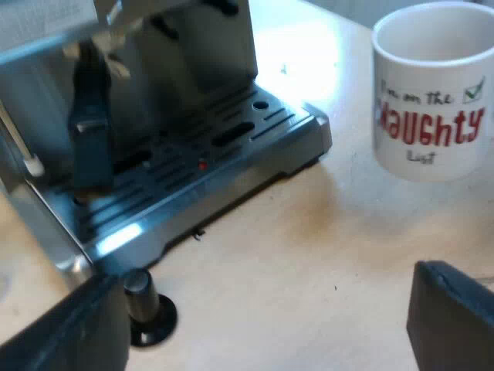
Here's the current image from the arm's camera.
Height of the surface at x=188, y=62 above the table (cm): 10.6
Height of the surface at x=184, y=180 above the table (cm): 5.5
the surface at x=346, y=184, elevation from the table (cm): 0.0
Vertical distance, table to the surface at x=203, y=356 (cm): 0.0
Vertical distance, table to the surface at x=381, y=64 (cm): 21.5
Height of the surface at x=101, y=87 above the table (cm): 19.3
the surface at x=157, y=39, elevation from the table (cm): 14.4
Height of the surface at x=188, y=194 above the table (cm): 5.4
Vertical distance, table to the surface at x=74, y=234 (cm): 5.5
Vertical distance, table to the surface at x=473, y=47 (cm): 21.3
